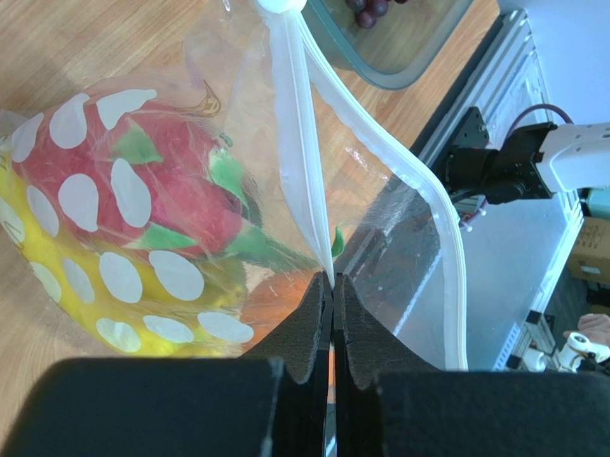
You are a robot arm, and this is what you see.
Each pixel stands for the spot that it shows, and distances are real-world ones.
**distance from pixel <100, 266> to pixel <41, 290>?**
It's about 11.2 cm.

**distance from pixel <305, 324> to pixel <231, 172>?**
It's about 10.1 cm.

**distance from pixel <474, 202> to pixel <393, 28>?**
It's about 28.7 cm.

**How much distance separates the camera from pixel <231, 172>?**
Depth: 18.1 cm.

**what is distance of pixel <41, 290> to the camera**
Looks like 30.0 cm.

**Out of pixel <380, 293> and pixel <305, 324>, which one is the farther away?**
It would be pixel <380, 293>.

